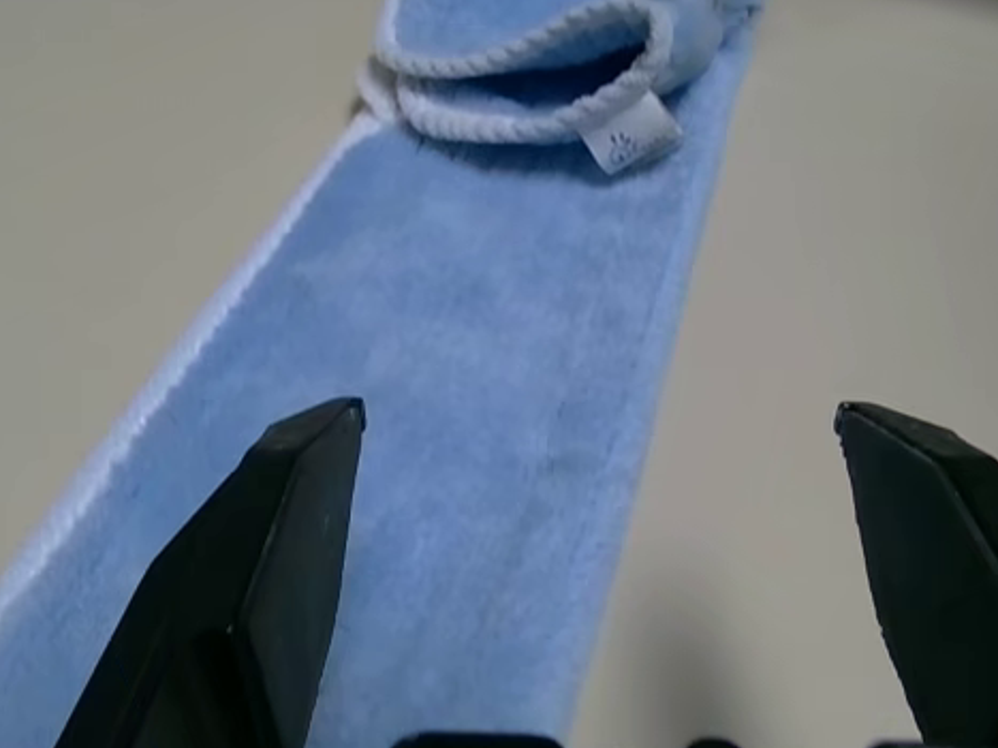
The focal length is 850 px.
gripper aperture needed for the small tag? Roughly is fine.
2 cm
Sanity check: how long is the small tag really?
(A) 4 cm
(B) 3 cm
B
Could you estimate how far the towel is from the camera?
(A) 14 cm
(B) 24 cm
B
Tell me the distance between the small tag @ (642,133) and the towel @ (475,266).
(A) 7 cm
(B) 11 cm
A
